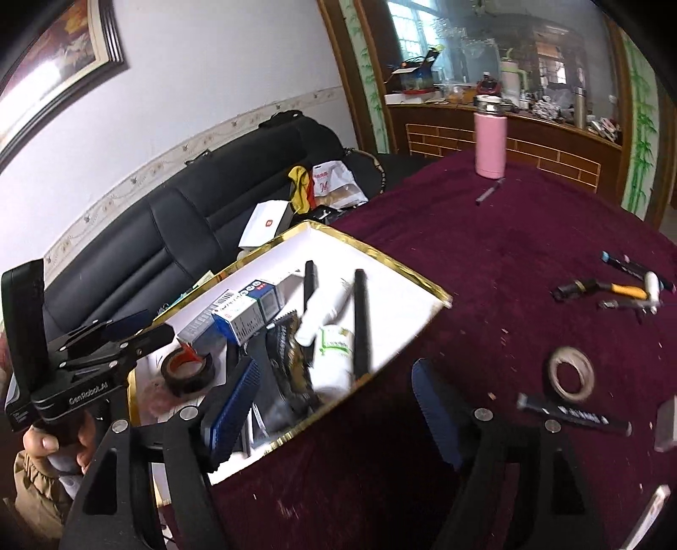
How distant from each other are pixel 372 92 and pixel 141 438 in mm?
1737

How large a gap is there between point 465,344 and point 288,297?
0.203 meters

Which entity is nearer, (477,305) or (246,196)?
(477,305)

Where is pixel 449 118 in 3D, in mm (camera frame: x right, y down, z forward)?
(519, -791, 901)

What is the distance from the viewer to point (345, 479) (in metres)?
0.163

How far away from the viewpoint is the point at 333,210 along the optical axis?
43.91 inches

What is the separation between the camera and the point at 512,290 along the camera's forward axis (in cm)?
24.7

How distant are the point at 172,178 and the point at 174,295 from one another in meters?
0.538

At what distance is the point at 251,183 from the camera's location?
3.463ft

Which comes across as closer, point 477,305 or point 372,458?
point 372,458

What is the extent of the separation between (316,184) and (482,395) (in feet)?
3.572

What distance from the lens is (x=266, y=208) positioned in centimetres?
102.8

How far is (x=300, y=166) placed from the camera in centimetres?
117.0

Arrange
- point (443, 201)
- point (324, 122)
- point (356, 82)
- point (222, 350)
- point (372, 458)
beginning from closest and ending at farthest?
point (372, 458) → point (222, 350) → point (443, 201) → point (356, 82) → point (324, 122)

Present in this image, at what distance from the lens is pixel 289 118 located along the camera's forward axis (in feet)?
3.755

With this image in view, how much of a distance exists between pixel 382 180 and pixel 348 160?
0.328m

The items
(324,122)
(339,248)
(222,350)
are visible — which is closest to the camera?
(222,350)

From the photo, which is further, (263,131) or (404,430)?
(263,131)

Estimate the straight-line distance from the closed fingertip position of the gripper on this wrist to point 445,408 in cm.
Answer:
6.5

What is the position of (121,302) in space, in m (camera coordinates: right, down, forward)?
(-0.865, 0.041, 0.787)

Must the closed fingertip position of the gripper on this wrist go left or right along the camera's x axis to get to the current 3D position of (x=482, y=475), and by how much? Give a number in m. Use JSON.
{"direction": "right", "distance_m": 0.036}

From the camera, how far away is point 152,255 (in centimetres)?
85.1

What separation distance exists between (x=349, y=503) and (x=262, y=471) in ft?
0.259

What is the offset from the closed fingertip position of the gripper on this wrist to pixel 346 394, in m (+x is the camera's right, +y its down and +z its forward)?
(0.007, 0.036, 0.043)

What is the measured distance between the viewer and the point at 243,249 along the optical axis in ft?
3.422

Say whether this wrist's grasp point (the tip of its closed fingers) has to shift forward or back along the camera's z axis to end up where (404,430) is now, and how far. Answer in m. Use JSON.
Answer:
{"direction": "forward", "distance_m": 0.053}

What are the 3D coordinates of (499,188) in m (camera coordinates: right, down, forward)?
(0.323, -0.204, 0.404)
